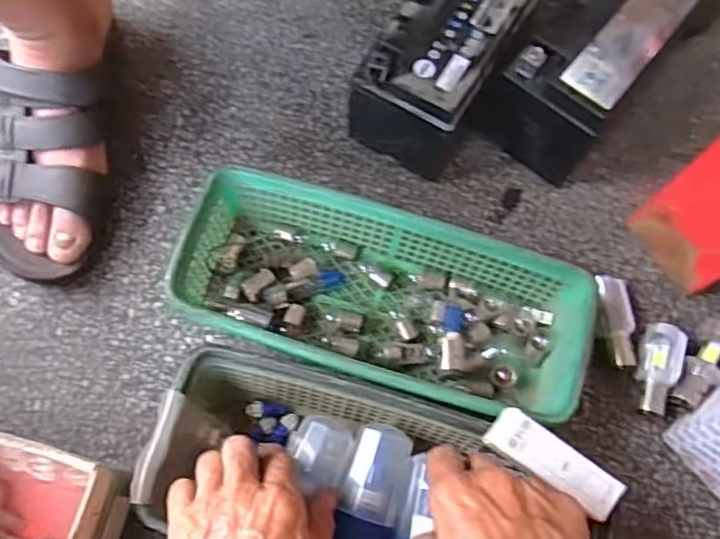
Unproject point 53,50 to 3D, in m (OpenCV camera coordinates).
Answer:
(-0.225, -0.158, 0.454)

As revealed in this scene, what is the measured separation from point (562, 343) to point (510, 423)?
0.369 feet

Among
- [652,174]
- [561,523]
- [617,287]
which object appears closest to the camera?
[561,523]

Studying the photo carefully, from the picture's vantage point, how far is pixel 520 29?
1.697 ft

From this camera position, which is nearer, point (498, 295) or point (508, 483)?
point (508, 483)

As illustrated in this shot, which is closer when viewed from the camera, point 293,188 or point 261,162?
point 293,188

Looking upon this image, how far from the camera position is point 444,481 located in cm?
31.3

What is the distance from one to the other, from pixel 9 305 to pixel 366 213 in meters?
0.290

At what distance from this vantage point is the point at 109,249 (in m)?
0.493

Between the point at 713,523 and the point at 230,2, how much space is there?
0.599 m

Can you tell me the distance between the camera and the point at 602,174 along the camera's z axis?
0.567 m

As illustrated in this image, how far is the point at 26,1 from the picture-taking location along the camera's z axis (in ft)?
1.401

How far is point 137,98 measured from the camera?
0.551 meters

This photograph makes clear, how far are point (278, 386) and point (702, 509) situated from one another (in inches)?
12.87

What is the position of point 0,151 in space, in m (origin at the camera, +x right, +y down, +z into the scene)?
(-0.278, -0.090, 0.470)

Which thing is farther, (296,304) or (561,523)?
(296,304)

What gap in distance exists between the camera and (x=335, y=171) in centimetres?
54.4

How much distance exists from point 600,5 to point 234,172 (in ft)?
1.018

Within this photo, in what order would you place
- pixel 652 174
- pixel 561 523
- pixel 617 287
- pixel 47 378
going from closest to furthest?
pixel 561 523
pixel 47 378
pixel 617 287
pixel 652 174

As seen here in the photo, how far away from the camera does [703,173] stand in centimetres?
45.0

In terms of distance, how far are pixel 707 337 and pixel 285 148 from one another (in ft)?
1.215

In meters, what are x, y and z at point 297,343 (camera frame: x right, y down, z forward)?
(-0.044, 0.053, 0.424)

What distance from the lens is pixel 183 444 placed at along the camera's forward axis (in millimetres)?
400
